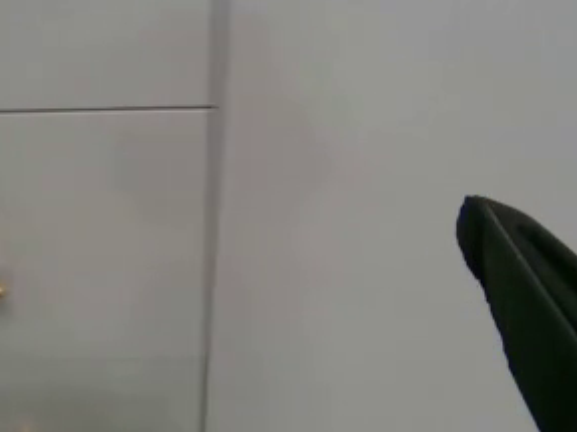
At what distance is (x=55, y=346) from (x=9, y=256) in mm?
107

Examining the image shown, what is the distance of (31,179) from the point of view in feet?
1.21

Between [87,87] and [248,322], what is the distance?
234mm

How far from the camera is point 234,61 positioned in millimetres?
342

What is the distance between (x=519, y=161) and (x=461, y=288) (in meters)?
0.12

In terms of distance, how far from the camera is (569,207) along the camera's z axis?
46.4cm

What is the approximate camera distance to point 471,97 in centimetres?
38.6

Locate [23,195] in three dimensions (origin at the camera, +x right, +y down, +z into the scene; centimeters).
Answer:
(-16.0, -1.3, 37.5)

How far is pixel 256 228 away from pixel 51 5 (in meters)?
0.19

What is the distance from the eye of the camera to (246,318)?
0.50 metres

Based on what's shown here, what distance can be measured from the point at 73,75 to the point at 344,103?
0.485 feet

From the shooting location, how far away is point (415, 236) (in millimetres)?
460

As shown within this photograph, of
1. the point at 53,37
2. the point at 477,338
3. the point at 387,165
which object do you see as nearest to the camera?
the point at 53,37

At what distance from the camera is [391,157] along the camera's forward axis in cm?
40.7

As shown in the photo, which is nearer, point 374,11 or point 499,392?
point 374,11

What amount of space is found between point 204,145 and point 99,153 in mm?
60

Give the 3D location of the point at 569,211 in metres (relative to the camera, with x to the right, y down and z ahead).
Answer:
(0.179, -0.002, 0.468)

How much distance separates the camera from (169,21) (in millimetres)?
319

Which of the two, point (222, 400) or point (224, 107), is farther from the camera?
point (222, 400)

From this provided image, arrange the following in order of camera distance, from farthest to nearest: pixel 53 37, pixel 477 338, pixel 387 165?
pixel 477 338
pixel 387 165
pixel 53 37

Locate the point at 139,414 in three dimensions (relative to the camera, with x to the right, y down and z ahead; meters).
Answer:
(-0.135, 0.180, 0.576)

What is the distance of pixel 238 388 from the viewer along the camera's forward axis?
22.28 inches

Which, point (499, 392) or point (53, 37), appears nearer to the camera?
point (53, 37)
